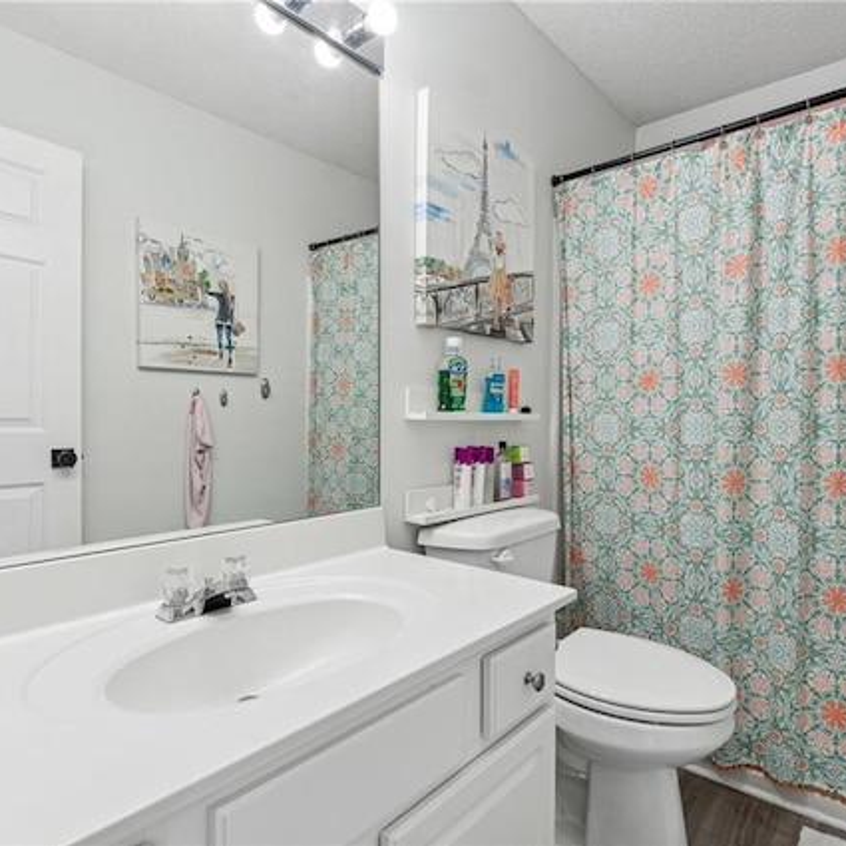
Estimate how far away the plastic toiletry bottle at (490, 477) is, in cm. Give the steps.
Edges: (492, 444), (491, 502)
Physical size ≈ 17.3 cm
Size in the image = sqrt((492 - 491)^2 + (502 - 444)^2) = 58 px
Focal length ≈ 570 px
Depth = focal length * physical size / size in the image = 570 * 17.3 / 58 = 170.0 cm
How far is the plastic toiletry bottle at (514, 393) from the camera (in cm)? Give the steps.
Edges: (513, 367), (513, 413)
Physical size ≈ 14.1 cm
Size in the image = 413 - 367 = 46 px
Depth = focal length * physical size / size in the image = 570 * 14.1 / 46 = 174.7 cm
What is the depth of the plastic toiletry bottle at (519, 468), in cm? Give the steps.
Edges: (520, 444), (522, 497)
Physical size ≈ 16.6 cm
Size in the image = sqrt((522 - 520)^2 + (497 - 444)^2) = 53 px
Depth = focal length * physical size / size in the image = 570 * 16.6 / 53 = 178.5 cm
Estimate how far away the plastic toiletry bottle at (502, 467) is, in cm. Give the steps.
Edges: (503, 441), (502, 501)
Physical size ≈ 18.4 cm
Size in the image = sqrt((503 - 502)^2 + (501 - 441)^2) = 60 px
Depth = focal length * physical size / size in the image = 570 * 18.4 / 60 = 174.8 cm
